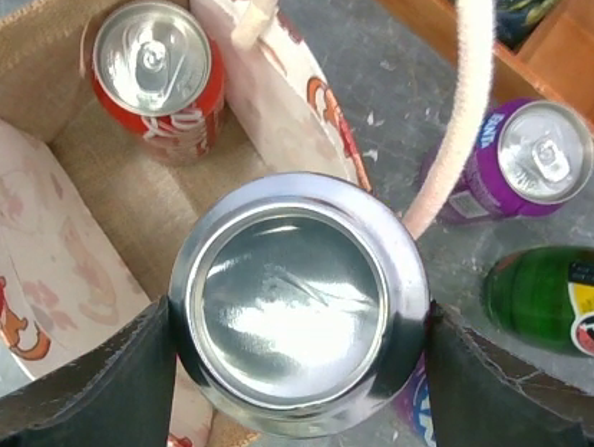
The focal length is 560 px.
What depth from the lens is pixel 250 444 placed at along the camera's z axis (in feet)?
1.218

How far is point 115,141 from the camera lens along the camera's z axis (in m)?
0.374

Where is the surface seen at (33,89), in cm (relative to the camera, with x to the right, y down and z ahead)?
(-13.1, -6.6, 28.5)

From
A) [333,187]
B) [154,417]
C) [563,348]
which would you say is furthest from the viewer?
[563,348]

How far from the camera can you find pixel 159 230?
37.3 cm

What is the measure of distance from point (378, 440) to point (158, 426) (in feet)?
0.973

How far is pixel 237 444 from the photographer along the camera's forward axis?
218mm

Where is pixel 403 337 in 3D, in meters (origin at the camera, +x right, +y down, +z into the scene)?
(0.025, 0.026, 0.126)

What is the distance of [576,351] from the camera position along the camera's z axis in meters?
0.308

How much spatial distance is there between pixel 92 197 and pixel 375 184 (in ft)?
0.623

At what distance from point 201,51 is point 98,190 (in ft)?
0.469

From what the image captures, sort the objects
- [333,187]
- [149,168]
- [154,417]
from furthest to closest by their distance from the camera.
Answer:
[149,168], [333,187], [154,417]

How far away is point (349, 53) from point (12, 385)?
1.036ft

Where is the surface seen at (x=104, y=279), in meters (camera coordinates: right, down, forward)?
(-0.114, 0.033, 0.333)

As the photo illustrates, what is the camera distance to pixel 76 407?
81 mm

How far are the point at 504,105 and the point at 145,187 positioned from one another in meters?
0.227

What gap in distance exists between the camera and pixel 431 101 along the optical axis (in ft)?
1.322

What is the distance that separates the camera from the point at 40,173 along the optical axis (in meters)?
0.305

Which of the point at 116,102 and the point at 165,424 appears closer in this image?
the point at 165,424

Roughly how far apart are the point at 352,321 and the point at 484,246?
30.3 centimetres

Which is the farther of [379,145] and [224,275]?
[379,145]

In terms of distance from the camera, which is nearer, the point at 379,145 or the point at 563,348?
the point at 563,348

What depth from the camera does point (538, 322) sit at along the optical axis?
325 mm
